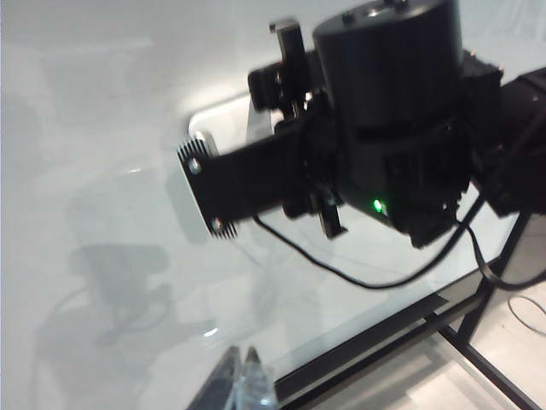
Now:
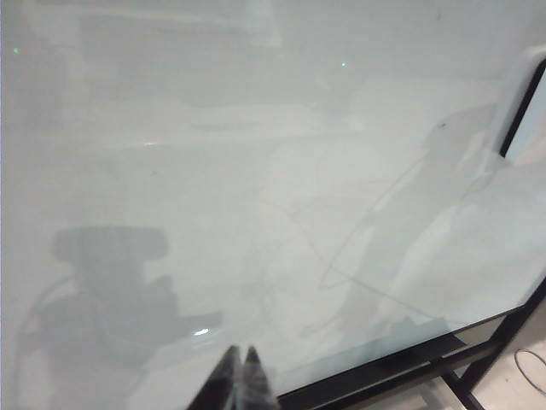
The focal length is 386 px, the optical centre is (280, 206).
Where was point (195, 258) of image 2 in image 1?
[186, 268]
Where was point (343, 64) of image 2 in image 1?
hidden
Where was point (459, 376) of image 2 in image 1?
[455, 329]
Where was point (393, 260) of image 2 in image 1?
[363, 238]
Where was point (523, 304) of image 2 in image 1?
[498, 255]
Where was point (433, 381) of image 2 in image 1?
[432, 337]
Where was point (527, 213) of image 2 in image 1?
hidden
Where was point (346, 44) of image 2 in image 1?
hidden
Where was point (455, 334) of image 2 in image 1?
[438, 293]
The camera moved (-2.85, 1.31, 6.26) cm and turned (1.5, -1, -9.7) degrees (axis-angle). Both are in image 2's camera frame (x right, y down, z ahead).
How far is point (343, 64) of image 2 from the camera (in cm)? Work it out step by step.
In image 1: hidden, so can't triangulate
Estimated depth: about 31.8 cm
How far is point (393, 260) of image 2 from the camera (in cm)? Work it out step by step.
In image 1: (363, 238)
Lens distortion: small
Corrected for the turn = (363, 238) rotated by (-1.5, 1, 9.7) degrees = (363, 263)
Shift in x = 363 - 393 = -30 px
Pixels from centre = 363 - 280 = 83 px
Depth = (focal length * move right - pixels from centre * move ahead) / shift = (386 * (-2.85) - 83 * 6.26) / (-30) = (-1100.1 - 519.58) / (-30) = -1619.68 / (-30) = 54.0 cm
